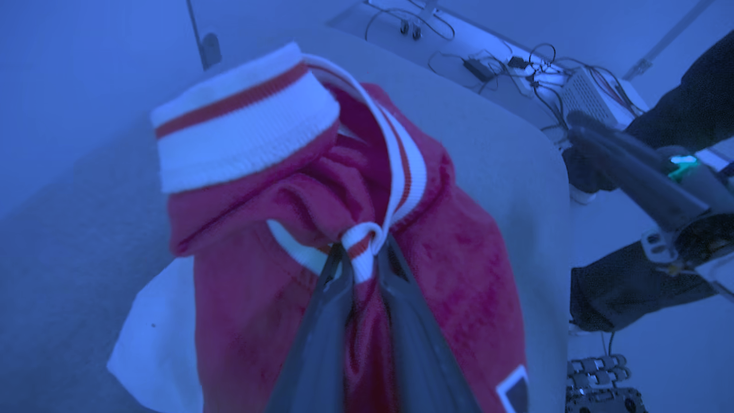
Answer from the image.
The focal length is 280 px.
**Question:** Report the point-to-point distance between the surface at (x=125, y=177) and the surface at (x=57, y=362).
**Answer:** 16.9 cm

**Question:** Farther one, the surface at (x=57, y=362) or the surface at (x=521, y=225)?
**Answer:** the surface at (x=521, y=225)

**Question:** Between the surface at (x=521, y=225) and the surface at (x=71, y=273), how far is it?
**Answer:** 47.0 cm

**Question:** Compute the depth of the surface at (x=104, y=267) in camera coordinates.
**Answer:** 22.4 cm

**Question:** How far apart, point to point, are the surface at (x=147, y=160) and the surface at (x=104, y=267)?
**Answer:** 12.0 cm

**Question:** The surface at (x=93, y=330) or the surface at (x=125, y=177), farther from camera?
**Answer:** the surface at (x=125, y=177)

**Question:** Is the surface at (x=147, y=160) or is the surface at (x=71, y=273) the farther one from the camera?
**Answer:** the surface at (x=147, y=160)

